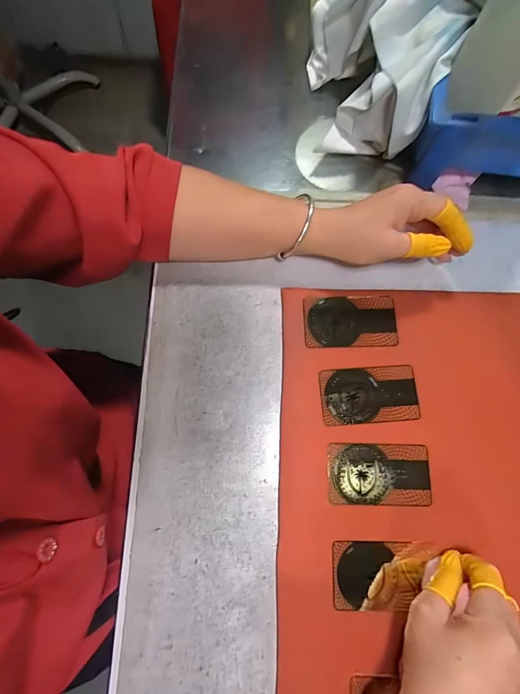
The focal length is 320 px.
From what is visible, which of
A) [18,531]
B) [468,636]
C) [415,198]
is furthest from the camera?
[415,198]

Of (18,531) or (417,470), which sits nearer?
(18,531)

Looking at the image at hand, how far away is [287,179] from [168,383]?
9.99 inches

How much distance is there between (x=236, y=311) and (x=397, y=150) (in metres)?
0.22

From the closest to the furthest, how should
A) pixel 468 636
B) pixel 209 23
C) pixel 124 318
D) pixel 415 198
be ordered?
pixel 468 636
pixel 415 198
pixel 209 23
pixel 124 318

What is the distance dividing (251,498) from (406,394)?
6.38 inches

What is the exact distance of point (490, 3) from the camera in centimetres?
22.7

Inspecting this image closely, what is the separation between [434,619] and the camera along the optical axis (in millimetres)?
216

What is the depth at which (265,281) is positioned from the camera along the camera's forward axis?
31.6cm

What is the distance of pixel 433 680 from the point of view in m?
0.20

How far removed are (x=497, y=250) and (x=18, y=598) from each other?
46.8cm

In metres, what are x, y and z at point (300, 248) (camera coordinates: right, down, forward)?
(0.036, -0.087, 0.288)

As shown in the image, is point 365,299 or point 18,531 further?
point 365,299

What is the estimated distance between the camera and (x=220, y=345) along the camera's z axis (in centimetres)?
30.1

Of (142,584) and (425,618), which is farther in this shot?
(142,584)

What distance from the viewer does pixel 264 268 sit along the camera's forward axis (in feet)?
1.05

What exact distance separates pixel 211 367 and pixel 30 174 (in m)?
0.18

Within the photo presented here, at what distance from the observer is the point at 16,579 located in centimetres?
16.9

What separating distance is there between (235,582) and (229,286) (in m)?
0.25

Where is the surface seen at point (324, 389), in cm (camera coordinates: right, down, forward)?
(5.7, 3.8, 28.9)

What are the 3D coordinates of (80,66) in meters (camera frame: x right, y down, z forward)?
(-0.711, -1.112, 1.288)

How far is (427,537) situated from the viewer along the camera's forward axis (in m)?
0.26

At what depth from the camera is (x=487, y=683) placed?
0.19m
